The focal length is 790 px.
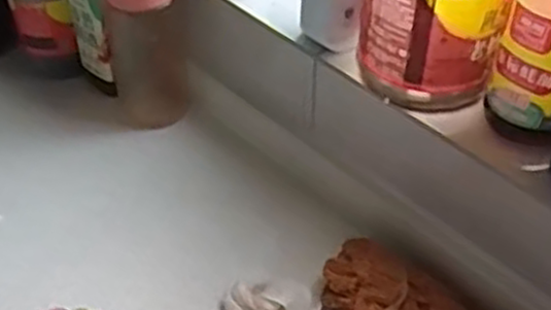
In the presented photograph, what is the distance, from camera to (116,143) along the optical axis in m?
0.817

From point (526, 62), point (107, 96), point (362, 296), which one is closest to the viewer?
point (526, 62)

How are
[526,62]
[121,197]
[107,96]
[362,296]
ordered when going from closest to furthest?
[526,62] < [362,296] < [121,197] < [107,96]

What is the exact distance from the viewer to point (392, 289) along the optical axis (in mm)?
627

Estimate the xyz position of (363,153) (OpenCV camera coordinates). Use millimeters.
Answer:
(79, -1, 724)

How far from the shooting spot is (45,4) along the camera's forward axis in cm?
80.6

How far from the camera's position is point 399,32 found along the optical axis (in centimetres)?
58.9

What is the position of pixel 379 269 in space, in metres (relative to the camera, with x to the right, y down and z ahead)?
(0.085, 0.093, 0.646)

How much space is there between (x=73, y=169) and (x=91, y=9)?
0.160 metres

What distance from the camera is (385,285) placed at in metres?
0.630

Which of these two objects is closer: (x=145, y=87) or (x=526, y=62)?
(x=526, y=62)

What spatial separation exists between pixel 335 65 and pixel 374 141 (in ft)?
0.260

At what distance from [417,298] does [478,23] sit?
8.58 inches

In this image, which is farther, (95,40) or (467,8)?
(95,40)

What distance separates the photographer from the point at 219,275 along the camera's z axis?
2.394 ft

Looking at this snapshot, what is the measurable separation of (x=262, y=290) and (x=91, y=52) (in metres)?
0.334

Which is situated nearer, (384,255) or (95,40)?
(384,255)

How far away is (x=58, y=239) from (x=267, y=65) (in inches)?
10.60

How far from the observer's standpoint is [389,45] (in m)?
0.603

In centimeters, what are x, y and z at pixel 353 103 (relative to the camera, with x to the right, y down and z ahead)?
(7.0, -4.6, 71.1)

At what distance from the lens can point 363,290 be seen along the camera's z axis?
633 millimetres

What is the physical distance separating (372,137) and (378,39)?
5.12 inches

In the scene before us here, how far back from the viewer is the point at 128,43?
2.605 feet
